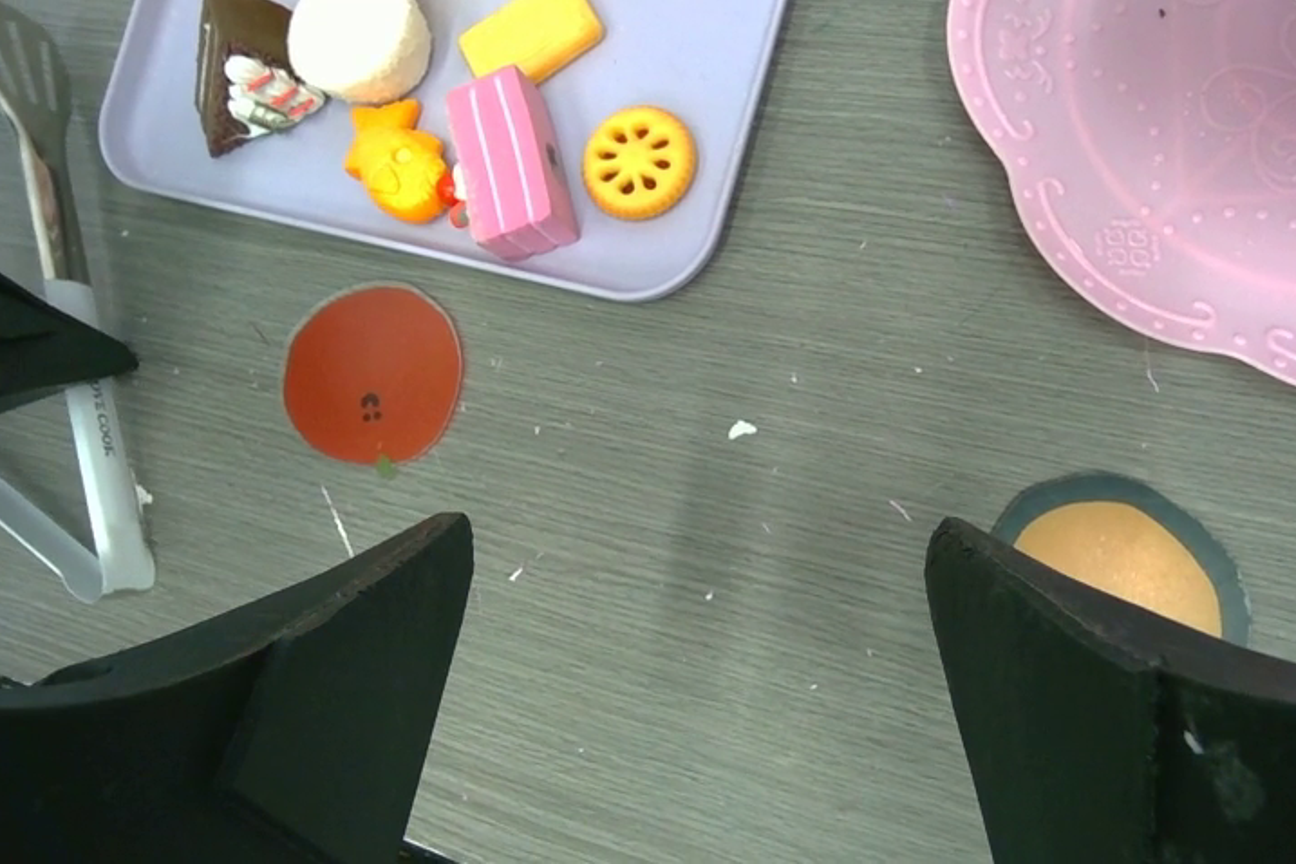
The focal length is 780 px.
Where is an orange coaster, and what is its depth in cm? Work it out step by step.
Location: (375, 353)
Opposite edges: (374, 284), (374, 463)
Span in the image = 463 − 284 = 179 px
Actual span ≈ 7.7 cm
Depth = focal length × actual span / span in the image = 780 × 7.7 / 179 = 33.6 cm
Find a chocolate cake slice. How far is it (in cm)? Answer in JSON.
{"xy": [257, 100], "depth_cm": 32.5}
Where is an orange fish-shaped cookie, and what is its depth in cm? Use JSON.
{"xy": [394, 163], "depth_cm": 31.7}
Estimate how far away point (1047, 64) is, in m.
0.27
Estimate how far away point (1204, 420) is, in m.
0.26
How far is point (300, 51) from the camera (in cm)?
31.7
